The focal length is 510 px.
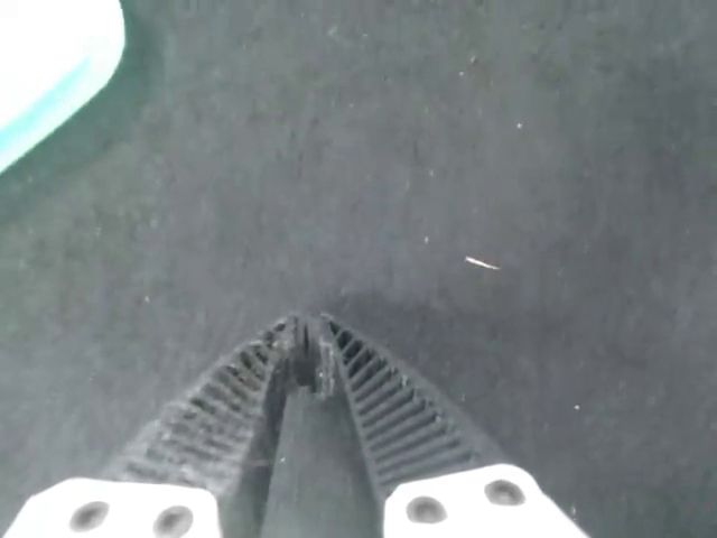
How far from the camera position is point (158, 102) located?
140 mm

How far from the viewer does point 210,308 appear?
13.6 centimetres

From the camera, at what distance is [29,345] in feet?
0.441

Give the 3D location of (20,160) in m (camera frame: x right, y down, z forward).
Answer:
(-0.089, -0.027, 0.138)

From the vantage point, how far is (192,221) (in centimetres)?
13.8

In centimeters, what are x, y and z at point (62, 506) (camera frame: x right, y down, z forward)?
(-4.1, 3.4, 7.1)

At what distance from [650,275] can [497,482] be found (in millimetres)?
90

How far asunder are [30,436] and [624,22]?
0.196 meters

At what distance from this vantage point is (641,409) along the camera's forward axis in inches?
5.38

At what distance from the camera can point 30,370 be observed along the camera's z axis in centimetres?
13.4

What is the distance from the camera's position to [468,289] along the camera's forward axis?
138 millimetres

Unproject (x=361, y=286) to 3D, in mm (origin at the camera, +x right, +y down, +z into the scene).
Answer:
(3, 7, 137)

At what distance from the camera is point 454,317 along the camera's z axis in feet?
0.450

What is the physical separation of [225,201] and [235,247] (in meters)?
0.013

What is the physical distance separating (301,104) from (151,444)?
0.308ft

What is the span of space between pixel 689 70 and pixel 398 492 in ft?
0.463

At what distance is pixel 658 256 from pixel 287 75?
113mm

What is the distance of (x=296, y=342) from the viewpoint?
118mm
